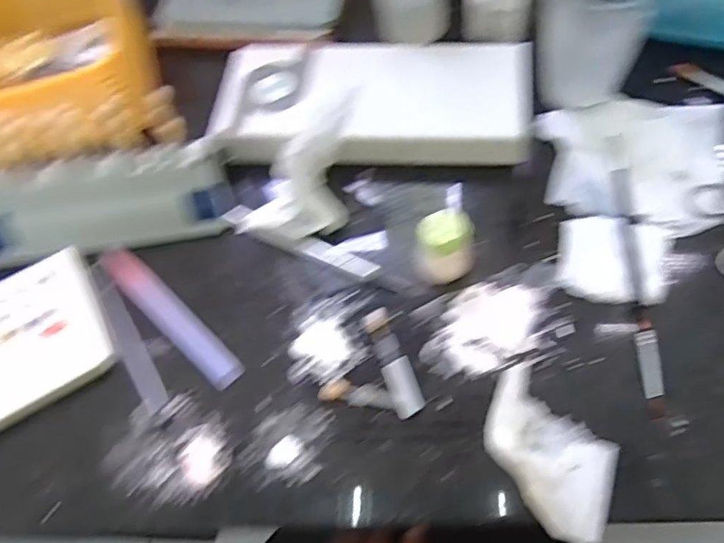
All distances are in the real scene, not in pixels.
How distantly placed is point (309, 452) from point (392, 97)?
24.8cm

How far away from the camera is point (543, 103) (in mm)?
397

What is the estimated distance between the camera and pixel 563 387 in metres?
0.31

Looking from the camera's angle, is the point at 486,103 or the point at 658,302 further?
the point at 486,103

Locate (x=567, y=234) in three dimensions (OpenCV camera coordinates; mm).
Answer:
(135, -24, 350)

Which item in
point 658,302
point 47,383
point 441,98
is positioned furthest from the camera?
point 441,98

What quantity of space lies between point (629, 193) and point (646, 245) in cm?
3.9

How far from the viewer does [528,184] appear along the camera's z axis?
375mm

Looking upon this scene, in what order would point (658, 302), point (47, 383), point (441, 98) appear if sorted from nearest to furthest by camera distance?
point (658, 302) < point (47, 383) < point (441, 98)

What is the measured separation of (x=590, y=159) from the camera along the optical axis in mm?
368

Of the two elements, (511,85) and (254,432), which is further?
(511,85)

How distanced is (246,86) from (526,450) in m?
0.32

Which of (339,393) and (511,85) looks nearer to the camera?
(339,393)

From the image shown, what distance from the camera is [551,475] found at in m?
0.28

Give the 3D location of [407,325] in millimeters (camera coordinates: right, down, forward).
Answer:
(29, 34, 342)

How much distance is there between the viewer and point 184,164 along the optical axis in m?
0.37

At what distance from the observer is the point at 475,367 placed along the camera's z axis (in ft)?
1.06

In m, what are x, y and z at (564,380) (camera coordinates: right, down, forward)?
(0.119, 0.064, 0.310)

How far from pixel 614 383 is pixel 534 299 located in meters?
0.07

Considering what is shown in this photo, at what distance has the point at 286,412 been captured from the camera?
331 mm

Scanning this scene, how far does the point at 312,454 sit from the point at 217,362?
0.277 feet

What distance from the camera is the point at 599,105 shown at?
385 mm

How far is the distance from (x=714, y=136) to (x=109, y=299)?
16.62 inches
